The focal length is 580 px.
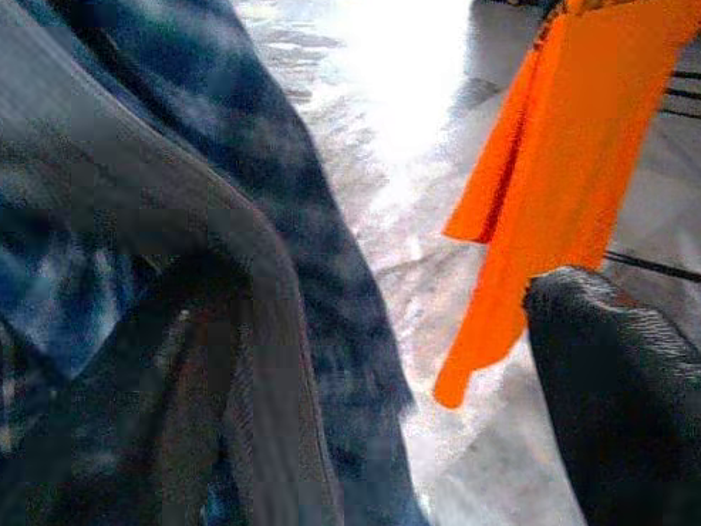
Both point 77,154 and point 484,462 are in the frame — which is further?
point 484,462

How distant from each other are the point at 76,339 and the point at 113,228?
2.4cm

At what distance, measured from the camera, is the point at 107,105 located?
0.257 ft

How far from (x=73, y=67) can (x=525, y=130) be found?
501 millimetres

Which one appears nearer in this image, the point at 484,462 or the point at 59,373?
the point at 59,373

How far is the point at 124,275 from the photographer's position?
3.93 inches

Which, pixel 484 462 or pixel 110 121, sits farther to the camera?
pixel 484 462

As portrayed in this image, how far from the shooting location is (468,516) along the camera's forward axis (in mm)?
820

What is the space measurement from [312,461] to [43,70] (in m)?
0.082

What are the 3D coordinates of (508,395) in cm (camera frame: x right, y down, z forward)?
(25.4, 21.4, 93.2)

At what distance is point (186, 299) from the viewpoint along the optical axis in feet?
0.258

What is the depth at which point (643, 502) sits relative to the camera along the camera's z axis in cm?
6.5

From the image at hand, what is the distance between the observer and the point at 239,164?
10.3 centimetres

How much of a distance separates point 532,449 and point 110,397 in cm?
91.2

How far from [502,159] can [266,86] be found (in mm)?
466

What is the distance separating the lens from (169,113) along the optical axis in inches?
3.69

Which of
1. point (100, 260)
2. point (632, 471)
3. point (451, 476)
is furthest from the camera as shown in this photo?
point (451, 476)

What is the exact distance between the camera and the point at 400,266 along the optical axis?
1.095 meters

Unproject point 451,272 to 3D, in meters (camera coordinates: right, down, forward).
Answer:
(0.189, 0.017, 1.087)

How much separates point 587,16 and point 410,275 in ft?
2.095

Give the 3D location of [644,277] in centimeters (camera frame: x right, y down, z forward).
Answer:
(54.1, 2.7, 106.6)

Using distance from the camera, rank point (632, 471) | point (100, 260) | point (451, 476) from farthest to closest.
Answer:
point (451, 476) > point (100, 260) > point (632, 471)

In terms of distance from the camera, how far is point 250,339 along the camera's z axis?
101 mm
